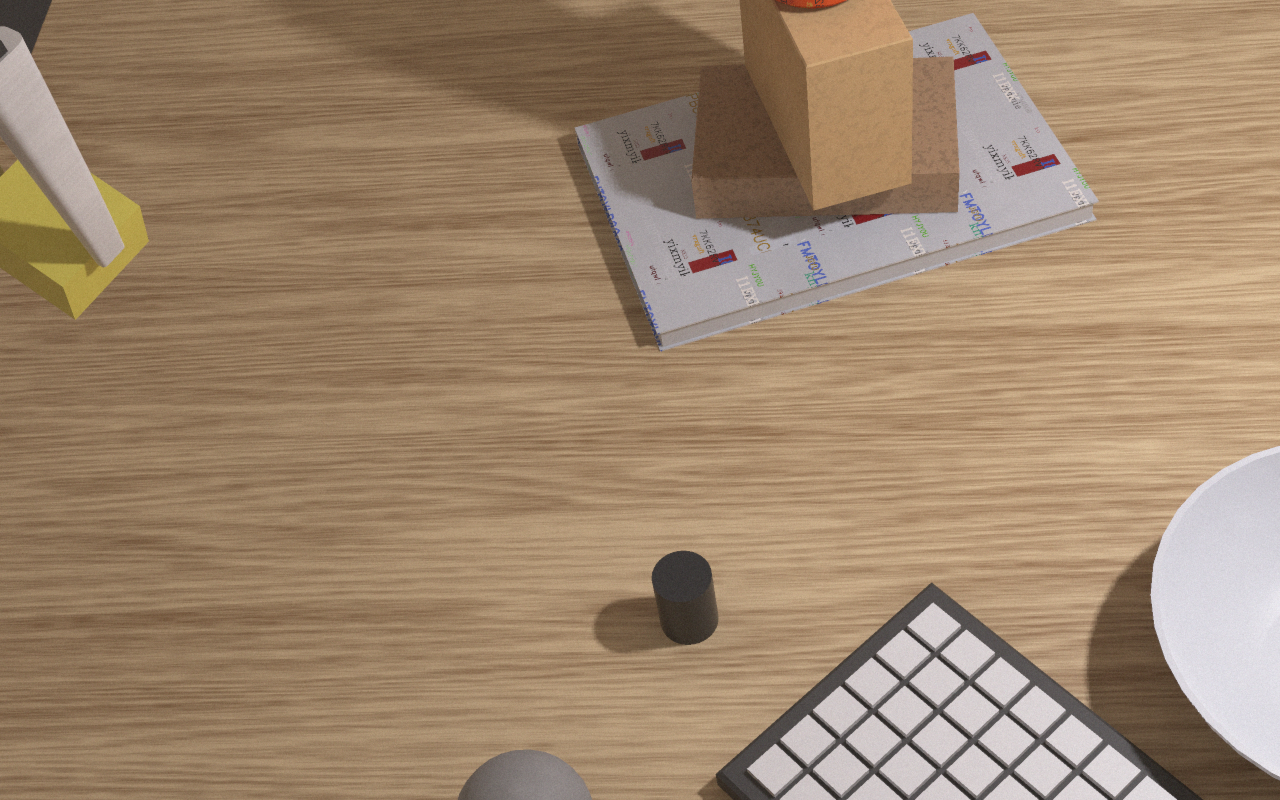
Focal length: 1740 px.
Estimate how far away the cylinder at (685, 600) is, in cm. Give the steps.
Actual span ≈ 4.3 cm
Edge pixels: (677, 551), (692, 643)
Span in pixels = √((692 - 677)² + (643 - 551)²) = 93 px
Distance from the camera = focal length · actual span / span in pixels = 1740 · 4.3 / 93 = 80.5 cm
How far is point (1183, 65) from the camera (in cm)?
96.0
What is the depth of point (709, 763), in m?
0.73
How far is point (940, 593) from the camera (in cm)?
75.6
